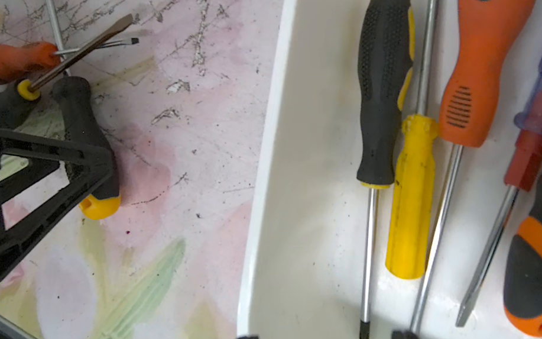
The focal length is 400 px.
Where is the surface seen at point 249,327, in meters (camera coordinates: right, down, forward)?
(-0.007, 0.055, 0.160)

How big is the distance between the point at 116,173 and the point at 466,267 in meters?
0.210

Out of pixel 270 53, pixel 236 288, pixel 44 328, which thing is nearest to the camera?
pixel 270 53

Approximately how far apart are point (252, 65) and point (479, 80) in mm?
124

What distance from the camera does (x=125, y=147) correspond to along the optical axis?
0.275 metres

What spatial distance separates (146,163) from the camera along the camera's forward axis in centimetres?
26.7

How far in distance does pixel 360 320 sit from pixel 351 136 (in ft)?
0.285

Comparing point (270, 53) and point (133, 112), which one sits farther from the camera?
point (133, 112)

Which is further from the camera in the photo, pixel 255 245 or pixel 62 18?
pixel 62 18

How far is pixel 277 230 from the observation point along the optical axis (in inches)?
6.47

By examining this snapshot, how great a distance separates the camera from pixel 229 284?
0.244 m

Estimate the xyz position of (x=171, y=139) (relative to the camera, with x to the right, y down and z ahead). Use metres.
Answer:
(-0.060, -0.018, 0.257)

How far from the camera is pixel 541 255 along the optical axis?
0.473 ft

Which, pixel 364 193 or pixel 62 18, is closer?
pixel 364 193

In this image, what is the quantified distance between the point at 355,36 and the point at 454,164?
0.243 ft

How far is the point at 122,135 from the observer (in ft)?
0.901

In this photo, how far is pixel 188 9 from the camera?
0.245m

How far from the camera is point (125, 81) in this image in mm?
271

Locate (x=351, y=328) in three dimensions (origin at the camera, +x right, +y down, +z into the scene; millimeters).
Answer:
(42, 74, 206)

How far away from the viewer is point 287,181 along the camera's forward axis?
0.536 feet

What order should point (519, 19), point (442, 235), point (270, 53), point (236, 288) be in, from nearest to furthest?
1. point (519, 19)
2. point (442, 235)
3. point (270, 53)
4. point (236, 288)

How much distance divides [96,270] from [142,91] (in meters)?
0.117

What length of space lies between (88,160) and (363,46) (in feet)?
0.526
